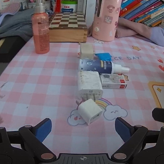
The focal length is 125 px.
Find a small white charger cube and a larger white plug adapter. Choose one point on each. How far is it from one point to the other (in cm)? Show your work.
Small white charger cube: at (90, 111), depth ~ 18.3 cm
Larger white plug adapter: at (89, 85), depth ~ 21.8 cm
Difference in the image plane ~ 4.0 cm
Depth difference = 21.8 - 18.3 = 3.5 cm
Distance = sqrt(difference in the image plane**2 + depth difference**2) = sqrt(4.0**2 + 3.5**2) = 5.3 cm
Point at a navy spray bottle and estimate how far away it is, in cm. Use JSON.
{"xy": [100, 66], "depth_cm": 25.5}
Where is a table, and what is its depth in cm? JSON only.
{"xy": [30, 81], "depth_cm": 24.6}
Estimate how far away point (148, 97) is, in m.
0.25
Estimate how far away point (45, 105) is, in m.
0.21
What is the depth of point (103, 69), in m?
0.26
